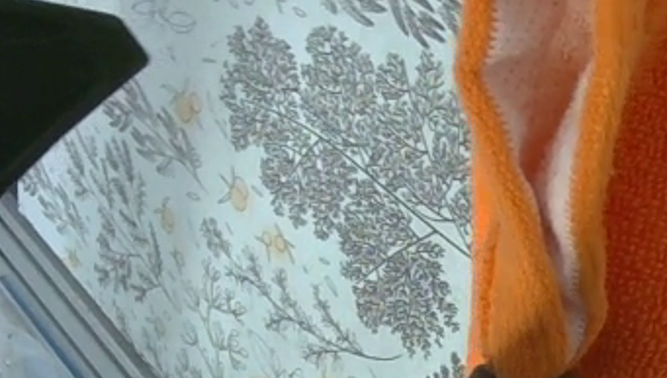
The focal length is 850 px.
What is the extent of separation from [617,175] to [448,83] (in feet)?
0.327

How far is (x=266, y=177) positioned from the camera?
349 mm

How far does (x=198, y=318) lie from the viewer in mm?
426

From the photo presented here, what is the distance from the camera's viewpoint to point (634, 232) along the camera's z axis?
16.7cm

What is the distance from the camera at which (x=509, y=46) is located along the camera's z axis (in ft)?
0.499

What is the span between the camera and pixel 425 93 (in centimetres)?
26.7

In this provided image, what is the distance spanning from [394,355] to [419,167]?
0.075m

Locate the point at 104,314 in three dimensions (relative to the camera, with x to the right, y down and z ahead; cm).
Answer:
(-12.5, 7.2, 51.6)

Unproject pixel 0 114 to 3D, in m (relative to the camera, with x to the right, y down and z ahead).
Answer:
(-0.063, -0.014, 0.188)

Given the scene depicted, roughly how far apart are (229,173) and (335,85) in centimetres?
8.5

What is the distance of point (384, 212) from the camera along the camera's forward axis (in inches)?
11.66

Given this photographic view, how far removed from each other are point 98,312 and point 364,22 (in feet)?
1.000

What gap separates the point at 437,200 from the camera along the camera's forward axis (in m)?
0.273

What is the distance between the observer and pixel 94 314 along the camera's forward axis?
530 mm

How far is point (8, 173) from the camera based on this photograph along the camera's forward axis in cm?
18.8

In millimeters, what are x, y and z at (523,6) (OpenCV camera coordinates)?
(34, -32, 151)
